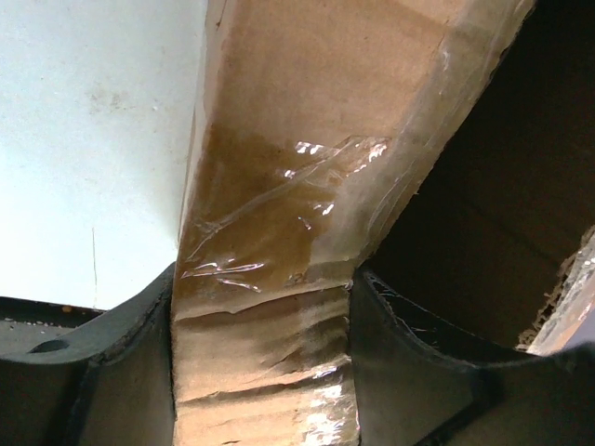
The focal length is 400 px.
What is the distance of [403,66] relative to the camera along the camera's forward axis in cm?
10.0

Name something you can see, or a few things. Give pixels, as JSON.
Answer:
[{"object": "box", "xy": [512, 186]}]

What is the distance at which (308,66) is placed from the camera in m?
0.094

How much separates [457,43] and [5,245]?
295 millimetres

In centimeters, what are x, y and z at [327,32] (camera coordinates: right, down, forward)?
(0.7, -4.3, 9.1)

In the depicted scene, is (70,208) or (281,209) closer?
(281,209)

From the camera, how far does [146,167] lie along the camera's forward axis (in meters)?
0.275

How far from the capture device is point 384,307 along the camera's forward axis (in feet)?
0.331

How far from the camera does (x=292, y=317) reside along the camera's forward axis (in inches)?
4.75

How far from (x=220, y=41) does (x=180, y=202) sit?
0.224 metres

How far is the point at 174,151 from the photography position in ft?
0.910

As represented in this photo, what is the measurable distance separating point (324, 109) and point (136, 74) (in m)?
0.189

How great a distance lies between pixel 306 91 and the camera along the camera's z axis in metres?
0.097

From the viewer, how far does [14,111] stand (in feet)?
0.738

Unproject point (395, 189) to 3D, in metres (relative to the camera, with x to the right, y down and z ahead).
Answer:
(0.029, -0.010, 0.121)

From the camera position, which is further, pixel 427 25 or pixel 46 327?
pixel 46 327

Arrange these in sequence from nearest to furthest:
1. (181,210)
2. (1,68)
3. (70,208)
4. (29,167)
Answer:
(1,68), (29,167), (70,208), (181,210)

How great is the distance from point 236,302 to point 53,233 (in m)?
0.222
